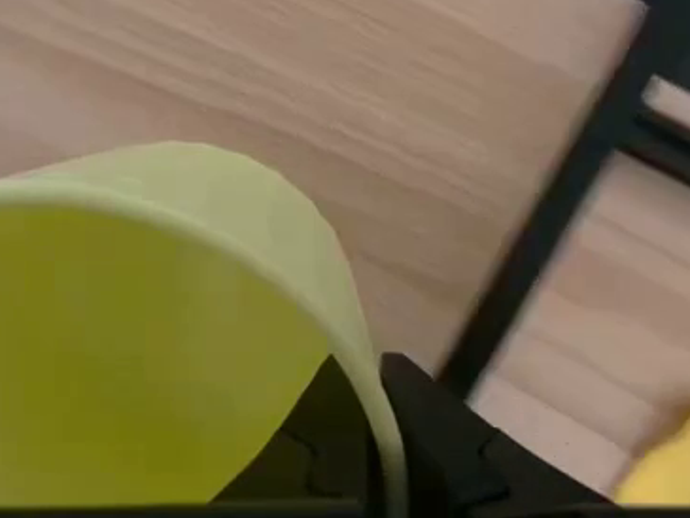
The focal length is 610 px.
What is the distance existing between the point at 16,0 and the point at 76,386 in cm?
14.9

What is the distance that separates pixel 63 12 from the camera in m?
0.20

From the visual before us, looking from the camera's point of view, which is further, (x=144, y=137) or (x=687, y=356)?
(x=687, y=356)

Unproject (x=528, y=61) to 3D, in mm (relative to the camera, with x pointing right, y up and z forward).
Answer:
(54, 58, 184)

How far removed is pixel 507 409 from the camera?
32.6 cm

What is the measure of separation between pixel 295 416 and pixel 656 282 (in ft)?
0.96

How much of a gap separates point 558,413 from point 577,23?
211mm

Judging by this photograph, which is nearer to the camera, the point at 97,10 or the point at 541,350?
the point at 97,10

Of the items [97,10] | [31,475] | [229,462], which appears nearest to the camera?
[31,475]

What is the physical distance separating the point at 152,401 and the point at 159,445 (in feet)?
0.03

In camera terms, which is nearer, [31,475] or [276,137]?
[31,475]

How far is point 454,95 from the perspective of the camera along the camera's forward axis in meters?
0.19

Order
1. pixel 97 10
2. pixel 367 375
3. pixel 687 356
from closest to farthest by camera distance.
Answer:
pixel 367 375, pixel 97 10, pixel 687 356

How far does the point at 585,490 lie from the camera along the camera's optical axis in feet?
0.20

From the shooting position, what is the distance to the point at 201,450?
0.14m

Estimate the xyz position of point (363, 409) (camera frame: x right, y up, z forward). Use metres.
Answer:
(0.002, -0.020, 0.079)

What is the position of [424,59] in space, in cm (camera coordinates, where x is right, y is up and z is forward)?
(2.4, 6.0, 18.8)

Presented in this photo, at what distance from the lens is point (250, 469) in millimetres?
63

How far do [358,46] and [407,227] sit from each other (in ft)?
0.19

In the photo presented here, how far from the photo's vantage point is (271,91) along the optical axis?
7.64 inches

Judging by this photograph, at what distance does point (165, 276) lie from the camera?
0.14 m

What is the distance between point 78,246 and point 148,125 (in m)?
0.08

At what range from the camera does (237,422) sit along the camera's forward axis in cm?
14.2
